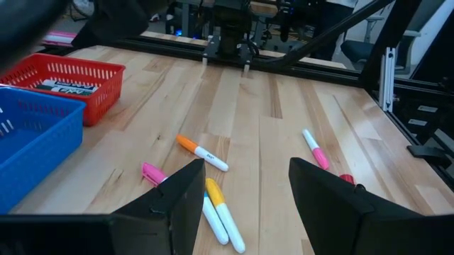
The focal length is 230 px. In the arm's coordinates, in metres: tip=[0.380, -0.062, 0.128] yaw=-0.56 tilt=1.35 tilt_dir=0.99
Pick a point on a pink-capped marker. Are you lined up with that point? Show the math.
Pink-capped marker: at (317, 152)
Where the gripper would land if lowered straight down: below the image
Offset right in the image ≈ 0.130 m
Offset up in the image ≈ 0.182 m
Image right, in the arm's axes = (cos(yaw), sin(yaw)) = (cos(-0.56), sin(-0.56)) = (0.847, -0.531)
Image up, in the arm's axes = (-sin(yaw), cos(yaw)) = (0.531, 0.847)
Move = offset right · image right + offset up · image up = 0.130 · (0.847, -0.531) + 0.182 · (0.531, 0.847) = (0.207, 0.085) m
New position = tip + move = (0.380, -0.062) + (0.207, 0.085) = (0.587, 0.023) m
Length of the move = √(0.207² + 0.085²) = 0.224 m
Lined up (within 0.02 m)? 0.224 ≥ 0.02, so no
